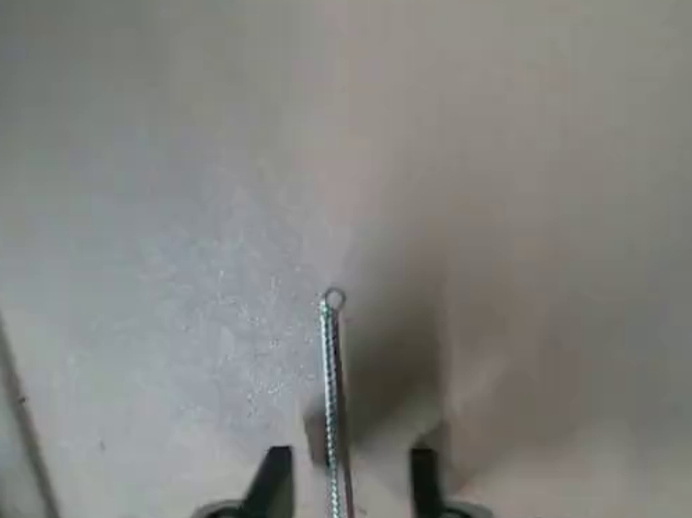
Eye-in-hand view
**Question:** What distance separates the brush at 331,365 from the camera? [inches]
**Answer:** 6.0

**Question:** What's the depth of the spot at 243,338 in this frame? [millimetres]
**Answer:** 161

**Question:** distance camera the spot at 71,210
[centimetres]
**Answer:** 16.9

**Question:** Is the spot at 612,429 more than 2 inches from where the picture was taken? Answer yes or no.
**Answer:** Yes.

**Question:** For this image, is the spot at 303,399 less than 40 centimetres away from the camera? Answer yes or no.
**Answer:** Yes.

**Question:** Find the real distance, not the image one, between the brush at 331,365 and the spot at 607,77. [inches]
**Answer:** 4.0

